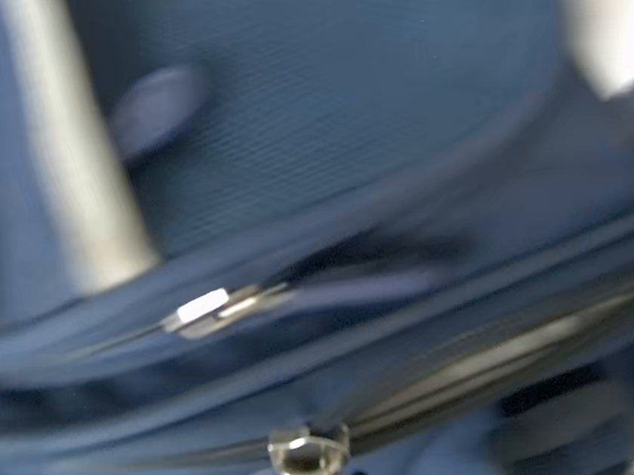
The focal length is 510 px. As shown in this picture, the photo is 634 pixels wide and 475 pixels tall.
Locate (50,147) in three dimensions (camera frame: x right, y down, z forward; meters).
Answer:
(-0.047, -0.015, 0.091)

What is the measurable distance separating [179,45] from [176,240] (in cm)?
3.8

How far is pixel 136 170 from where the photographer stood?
0.09m

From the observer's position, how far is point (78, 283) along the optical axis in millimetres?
88

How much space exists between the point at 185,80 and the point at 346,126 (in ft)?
0.10

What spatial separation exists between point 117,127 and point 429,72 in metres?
0.06

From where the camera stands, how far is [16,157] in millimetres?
93

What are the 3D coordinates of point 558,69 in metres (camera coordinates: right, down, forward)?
(0.045, -0.030, 0.092)

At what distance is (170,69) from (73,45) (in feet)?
0.07

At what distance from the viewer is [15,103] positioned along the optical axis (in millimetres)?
96

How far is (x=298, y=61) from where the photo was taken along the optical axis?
0.10m

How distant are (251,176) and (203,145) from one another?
0.42 inches

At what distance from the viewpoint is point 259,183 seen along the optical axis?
87mm

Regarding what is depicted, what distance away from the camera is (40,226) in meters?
0.09

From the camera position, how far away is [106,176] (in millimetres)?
88

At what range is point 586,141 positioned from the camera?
9.3 cm

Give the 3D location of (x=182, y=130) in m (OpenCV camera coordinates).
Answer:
(-0.024, -0.018, 0.091)

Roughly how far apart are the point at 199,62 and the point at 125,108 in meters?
0.02
